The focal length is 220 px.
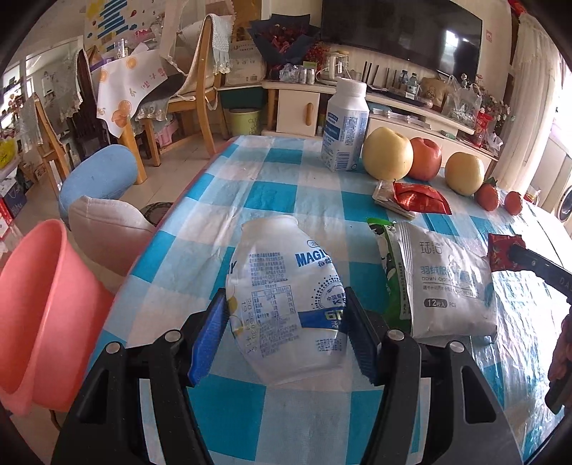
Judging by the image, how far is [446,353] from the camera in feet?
0.194

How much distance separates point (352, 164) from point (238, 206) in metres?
0.179

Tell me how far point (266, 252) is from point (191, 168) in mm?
1309

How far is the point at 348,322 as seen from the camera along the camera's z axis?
0.324 feet

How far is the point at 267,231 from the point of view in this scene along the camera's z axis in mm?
123

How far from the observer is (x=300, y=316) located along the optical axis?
9.7 centimetres

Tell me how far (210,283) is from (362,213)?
0.179 m

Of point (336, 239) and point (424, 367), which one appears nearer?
point (424, 367)

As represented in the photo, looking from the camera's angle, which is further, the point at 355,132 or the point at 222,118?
the point at 222,118

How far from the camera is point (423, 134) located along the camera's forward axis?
1109 mm

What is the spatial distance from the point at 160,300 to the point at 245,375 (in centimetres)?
9.1

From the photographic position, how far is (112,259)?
0.232m

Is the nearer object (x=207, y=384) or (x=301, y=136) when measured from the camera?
(x=207, y=384)

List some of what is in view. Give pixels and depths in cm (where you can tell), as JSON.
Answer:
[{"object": "blue stool", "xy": [98, 175]}, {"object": "pink basin", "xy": [39, 315]}, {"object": "checked tablecloth", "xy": [250, 200], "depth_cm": 25.0}, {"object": "crushed clear plastic bottle", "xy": [286, 286]}, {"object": "white wipes pouch", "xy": [450, 279], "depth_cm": 12.4}, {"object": "green packet", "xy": [389, 271], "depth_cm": 16.4}]

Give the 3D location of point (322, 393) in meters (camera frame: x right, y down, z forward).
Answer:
(0.023, 0.102, 0.116)

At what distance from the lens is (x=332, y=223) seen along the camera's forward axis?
230 mm

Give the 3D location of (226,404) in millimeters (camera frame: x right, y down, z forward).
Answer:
(-39, 107, 107)

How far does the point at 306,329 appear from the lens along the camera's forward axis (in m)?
0.093
